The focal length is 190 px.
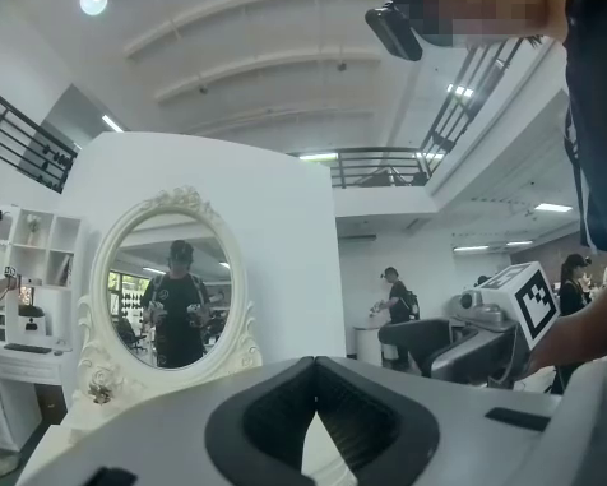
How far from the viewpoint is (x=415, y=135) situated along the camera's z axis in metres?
4.22

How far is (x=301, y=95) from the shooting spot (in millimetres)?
4215

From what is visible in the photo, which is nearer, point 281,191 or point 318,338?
point 318,338

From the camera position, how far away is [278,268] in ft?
3.48

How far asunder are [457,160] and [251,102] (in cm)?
468.1

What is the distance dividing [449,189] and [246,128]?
5208 millimetres

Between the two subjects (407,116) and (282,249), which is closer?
(282,249)

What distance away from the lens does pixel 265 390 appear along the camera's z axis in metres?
0.06

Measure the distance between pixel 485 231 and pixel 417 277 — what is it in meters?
2.69

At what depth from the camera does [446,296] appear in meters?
3.59

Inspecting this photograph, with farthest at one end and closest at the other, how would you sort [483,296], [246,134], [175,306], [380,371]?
[246,134] > [175,306] > [483,296] > [380,371]

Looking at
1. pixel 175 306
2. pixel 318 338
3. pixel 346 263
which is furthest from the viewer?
pixel 346 263

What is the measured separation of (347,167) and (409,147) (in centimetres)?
149.2

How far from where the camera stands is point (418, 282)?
3.67m

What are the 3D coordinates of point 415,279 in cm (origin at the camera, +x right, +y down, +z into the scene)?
(237.9, 75.1, 368.7)

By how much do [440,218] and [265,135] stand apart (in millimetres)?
4844

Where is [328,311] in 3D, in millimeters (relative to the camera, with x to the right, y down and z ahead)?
(137, 379, 1009)

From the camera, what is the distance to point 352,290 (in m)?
3.58

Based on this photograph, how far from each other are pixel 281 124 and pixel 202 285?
550.1cm

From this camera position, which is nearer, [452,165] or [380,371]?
[380,371]

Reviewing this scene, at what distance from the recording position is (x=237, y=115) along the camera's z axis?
4638 mm

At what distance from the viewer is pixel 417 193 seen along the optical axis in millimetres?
2879

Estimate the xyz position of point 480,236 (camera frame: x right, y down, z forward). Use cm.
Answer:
(475.7, -30.1, 411.0)
